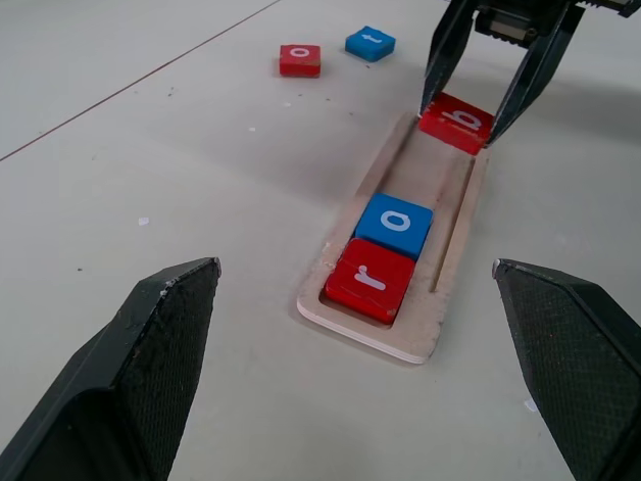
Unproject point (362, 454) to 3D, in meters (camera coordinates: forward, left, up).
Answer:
(0.135, -0.014, -0.073)

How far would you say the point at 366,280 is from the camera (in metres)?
0.171

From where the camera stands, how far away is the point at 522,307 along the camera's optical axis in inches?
3.58

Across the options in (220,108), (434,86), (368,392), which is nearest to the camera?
(368,392)

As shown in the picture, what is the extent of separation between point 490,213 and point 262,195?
12.2 cm

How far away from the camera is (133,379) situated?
0.198 ft

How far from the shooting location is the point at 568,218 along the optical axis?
21.8 cm

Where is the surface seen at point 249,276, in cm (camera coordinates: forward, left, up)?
(18.3, 3.2, -1.6)

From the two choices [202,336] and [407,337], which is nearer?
[202,336]

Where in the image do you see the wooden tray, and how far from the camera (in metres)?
[453,227], 0.205 metres

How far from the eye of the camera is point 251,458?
13.2cm

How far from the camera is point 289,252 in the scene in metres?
0.193

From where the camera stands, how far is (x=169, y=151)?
0.767 feet

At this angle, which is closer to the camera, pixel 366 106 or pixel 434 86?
pixel 434 86

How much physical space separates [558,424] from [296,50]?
300 millimetres

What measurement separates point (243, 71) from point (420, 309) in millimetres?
226

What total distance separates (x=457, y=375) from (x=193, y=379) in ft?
0.362

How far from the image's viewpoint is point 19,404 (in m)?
0.136
